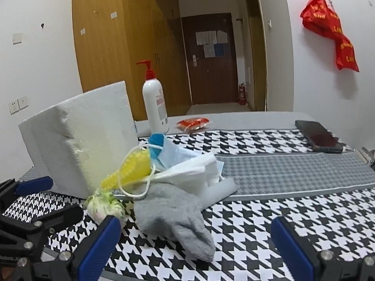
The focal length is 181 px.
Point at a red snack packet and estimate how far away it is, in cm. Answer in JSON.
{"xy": [195, 124], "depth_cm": 43.9}
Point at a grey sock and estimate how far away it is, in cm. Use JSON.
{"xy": [174, 218], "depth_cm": 15.8}
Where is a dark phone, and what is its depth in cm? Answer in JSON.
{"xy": [318, 135], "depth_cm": 33.3}
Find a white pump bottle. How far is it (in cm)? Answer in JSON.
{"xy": [155, 103], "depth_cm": 41.1}
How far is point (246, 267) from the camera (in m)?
0.146
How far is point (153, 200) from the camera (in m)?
0.189
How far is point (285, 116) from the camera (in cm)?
48.9
